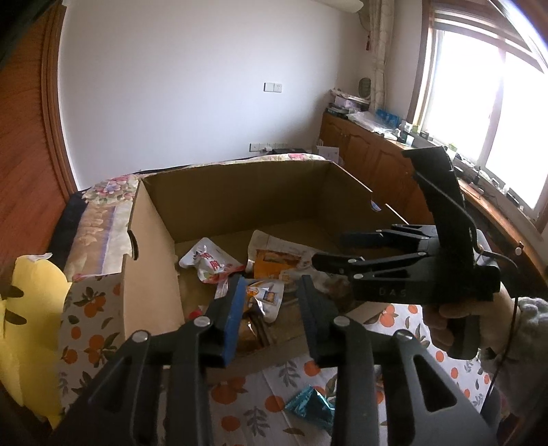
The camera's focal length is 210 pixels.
depth margin the surface at x=336, y=108 over the surface at x=189, y=104 - 0.33 metres.
the surface at x=274, y=388 depth estimate - 0.18 metres.
the box at x=154, y=274 vs the surface at x=411, y=112 farther - The surface at x=411, y=112.
which farther the cloth at x=246, y=387 or the surface at x=307, y=311 - The cloth at x=246, y=387.
distance camera to the surface at x=212, y=116 - 1.57 metres.
the surface at x=212, y=160 range from camera - 1.84 metres.
Euclidean the cloth at x=246, y=387–the box at x=154, y=274 - 0.15 metres.
